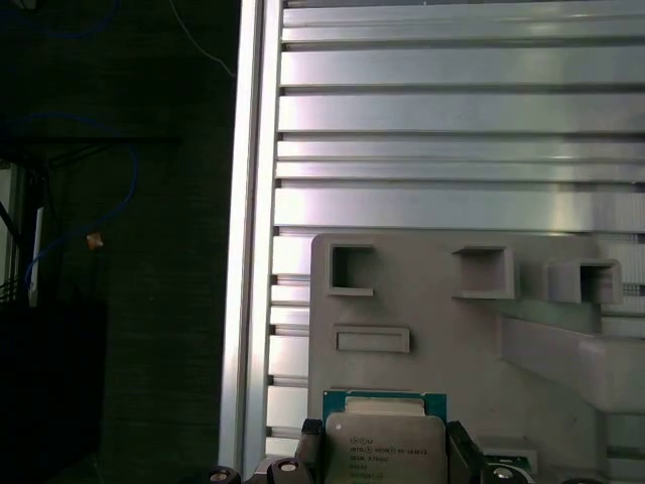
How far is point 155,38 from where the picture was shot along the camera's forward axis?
122.0 cm

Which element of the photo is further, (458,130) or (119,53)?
(119,53)

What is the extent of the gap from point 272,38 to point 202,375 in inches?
39.00

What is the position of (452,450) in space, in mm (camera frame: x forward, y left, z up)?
(121, -40, -62)

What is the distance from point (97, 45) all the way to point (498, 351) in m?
1.447

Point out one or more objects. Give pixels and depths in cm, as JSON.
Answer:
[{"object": "cpu", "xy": [383, 437], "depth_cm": 12.5}, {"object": "grey plastic fixture block", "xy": [423, 304], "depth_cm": 30.4}]

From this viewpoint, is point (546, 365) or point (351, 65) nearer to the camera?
point (546, 365)

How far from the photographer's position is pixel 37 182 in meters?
1.113

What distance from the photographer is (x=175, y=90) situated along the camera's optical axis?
1.198 metres

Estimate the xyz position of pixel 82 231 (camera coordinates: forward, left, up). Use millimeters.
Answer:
(1181, 720, 47)

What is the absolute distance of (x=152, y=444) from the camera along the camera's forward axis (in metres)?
1.105

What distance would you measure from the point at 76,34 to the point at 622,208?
1529mm

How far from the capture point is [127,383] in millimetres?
1128

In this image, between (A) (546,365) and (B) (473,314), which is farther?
(B) (473,314)

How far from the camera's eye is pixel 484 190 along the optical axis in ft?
1.028

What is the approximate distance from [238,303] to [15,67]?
1.447 m

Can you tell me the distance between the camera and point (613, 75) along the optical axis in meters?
0.311

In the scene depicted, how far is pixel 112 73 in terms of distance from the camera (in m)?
1.222
